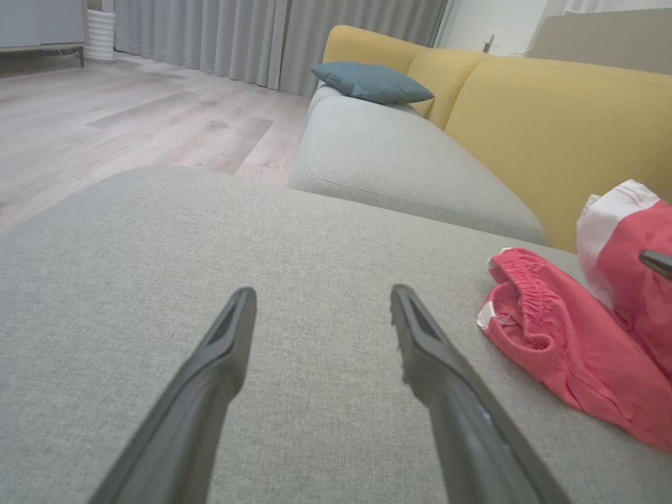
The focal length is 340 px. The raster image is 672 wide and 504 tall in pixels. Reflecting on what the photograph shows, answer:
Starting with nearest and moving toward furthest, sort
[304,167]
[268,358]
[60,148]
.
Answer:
[268,358] < [304,167] < [60,148]

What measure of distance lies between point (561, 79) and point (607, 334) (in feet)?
3.06

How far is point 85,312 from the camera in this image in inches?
8.70

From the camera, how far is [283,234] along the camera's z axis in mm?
356

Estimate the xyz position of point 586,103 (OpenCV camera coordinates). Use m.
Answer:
(0.565, -0.335, 0.789)

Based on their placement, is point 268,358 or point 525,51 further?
point 525,51

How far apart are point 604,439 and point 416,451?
0.14 meters

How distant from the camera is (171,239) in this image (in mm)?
309

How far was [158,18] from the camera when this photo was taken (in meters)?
3.21

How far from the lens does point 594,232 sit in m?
0.29

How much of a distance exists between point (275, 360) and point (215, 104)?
8.315ft

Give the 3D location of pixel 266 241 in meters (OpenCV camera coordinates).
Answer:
(-0.069, -0.011, 0.337)

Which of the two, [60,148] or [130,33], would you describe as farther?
[130,33]

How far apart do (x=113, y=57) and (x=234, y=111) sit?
1.44 meters

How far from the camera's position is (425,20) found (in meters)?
3.27

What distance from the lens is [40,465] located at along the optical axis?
148mm

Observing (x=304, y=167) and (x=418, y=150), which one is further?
(x=418, y=150)

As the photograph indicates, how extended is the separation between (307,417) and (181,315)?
113 mm

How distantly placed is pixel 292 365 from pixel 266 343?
0.082 feet

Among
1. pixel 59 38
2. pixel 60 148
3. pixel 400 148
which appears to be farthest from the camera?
pixel 59 38

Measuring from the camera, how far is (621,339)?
0.25m

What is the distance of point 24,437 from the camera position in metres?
0.15

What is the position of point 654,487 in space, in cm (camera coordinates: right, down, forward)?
(21.0, 15.5, 21.3)
